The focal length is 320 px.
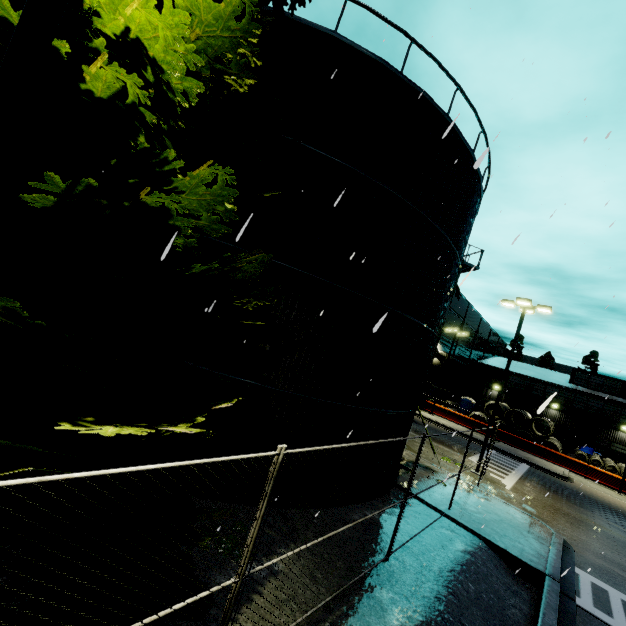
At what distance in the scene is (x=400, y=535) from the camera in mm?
8982

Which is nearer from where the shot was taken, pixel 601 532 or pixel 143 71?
pixel 143 71

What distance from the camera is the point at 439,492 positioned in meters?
12.8

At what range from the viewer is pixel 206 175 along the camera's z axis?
3602mm

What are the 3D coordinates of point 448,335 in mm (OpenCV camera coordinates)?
(17206, 2851, 40760)

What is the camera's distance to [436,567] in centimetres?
806

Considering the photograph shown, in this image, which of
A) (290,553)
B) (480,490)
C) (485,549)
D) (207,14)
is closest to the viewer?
(207,14)

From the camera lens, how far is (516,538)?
35.9ft

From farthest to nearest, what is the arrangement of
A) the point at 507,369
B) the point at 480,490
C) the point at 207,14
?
the point at 507,369 → the point at 480,490 → the point at 207,14

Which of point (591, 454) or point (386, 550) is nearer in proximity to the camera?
point (386, 550)

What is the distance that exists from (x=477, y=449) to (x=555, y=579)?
1797cm

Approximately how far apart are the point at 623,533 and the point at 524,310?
12.1 m

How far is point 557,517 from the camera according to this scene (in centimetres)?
1543

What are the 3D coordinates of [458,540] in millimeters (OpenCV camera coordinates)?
(4445, 6952, 9790)

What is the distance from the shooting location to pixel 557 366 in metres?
71.1

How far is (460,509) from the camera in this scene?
38.8 ft

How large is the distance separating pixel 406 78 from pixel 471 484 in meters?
16.6

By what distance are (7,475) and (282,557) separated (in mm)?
3453

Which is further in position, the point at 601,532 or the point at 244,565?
the point at 601,532

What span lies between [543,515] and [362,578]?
1334cm

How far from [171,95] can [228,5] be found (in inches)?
60.7

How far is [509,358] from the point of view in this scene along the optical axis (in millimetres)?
18284

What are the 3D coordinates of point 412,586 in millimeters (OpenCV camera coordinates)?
(2199, 6048, 7075)
